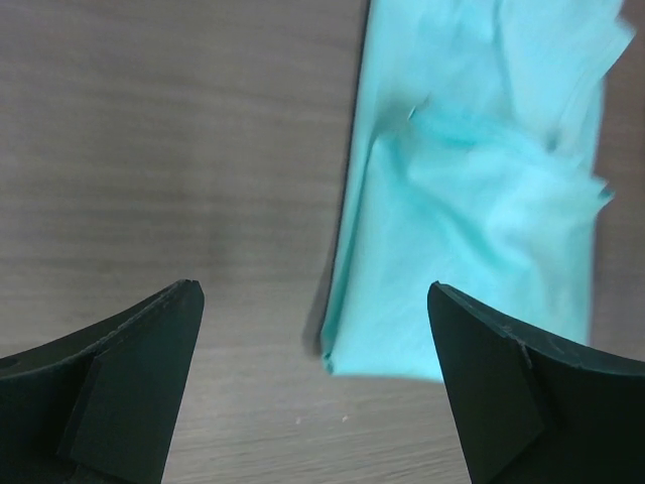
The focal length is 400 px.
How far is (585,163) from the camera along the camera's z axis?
1.103ft

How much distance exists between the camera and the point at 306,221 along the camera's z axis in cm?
25.9

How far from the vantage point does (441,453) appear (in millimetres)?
305

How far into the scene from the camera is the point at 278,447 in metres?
0.26

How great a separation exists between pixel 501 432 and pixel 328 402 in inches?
7.62

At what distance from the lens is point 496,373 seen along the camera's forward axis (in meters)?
0.09

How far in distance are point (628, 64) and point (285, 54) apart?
327 millimetres

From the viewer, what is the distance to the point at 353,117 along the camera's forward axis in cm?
26.9

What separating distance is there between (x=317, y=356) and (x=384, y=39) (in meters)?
0.22

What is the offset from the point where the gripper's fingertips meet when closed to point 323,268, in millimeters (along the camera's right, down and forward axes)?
(3, -2, 115)

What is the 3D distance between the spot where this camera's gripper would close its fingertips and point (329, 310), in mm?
116

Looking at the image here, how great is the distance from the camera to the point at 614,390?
5.6 cm

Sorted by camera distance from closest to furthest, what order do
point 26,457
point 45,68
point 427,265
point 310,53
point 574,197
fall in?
point 26,457 < point 45,68 < point 310,53 < point 427,265 < point 574,197

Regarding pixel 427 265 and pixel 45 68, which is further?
pixel 427 265

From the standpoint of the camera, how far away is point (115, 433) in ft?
0.28

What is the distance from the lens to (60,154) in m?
0.21

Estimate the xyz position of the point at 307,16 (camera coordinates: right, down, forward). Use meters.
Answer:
(-0.010, -0.147, 0.253)

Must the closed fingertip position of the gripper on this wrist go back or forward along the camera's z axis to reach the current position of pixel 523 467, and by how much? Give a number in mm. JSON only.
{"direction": "back", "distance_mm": 66}

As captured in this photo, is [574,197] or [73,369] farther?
[574,197]

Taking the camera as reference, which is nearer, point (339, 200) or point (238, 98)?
point (238, 98)

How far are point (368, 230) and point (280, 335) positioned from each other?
0.09m

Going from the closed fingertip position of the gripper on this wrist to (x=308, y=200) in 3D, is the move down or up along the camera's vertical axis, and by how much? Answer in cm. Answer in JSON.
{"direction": "up", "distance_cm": 4.7}

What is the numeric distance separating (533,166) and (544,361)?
0.27m

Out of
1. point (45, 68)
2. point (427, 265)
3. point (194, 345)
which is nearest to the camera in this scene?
point (194, 345)

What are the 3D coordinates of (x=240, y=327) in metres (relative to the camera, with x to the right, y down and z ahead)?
(-0.052, 0.052, 0.247)

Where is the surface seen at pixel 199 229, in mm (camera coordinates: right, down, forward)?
(-74, -9, 236)

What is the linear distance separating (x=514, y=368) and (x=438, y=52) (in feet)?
0.86
